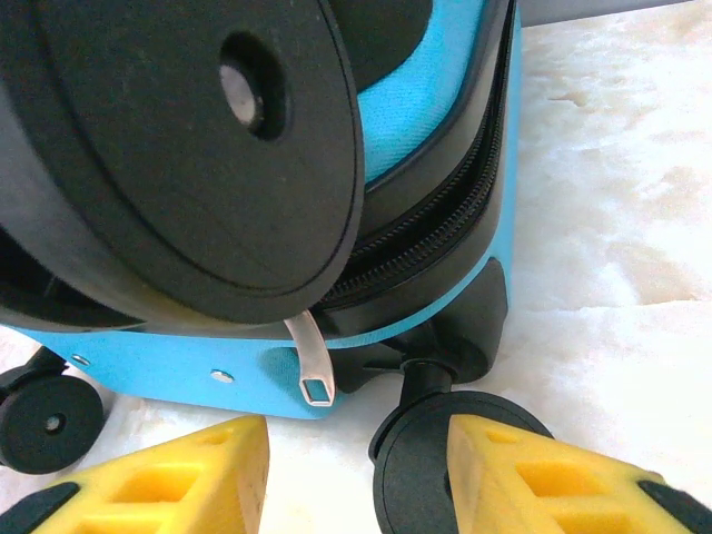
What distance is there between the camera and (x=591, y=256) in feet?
0.684

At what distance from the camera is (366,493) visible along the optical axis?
0.182 m

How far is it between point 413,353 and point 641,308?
10.1cm

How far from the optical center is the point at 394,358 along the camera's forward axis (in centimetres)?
17.3

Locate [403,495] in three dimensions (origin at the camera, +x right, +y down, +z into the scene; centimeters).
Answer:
(1.3, 6.3, 12.2)

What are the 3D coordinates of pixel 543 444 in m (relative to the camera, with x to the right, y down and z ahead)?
(0.032, 0.030, 0.075)

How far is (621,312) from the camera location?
0.184 meters

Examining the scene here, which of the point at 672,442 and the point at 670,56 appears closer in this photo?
the point at 672,442

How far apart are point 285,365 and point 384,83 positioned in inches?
4.04

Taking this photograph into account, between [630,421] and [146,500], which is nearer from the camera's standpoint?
[146,500]

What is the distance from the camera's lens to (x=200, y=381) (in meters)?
0.199

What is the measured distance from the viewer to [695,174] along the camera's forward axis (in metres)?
0.212

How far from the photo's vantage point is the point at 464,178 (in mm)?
114

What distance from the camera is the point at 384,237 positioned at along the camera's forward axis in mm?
106

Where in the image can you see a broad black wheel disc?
(178, 144)

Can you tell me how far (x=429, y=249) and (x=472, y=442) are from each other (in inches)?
1.81

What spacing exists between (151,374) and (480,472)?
0.186 metres

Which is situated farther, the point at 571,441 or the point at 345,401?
the point at 345,401
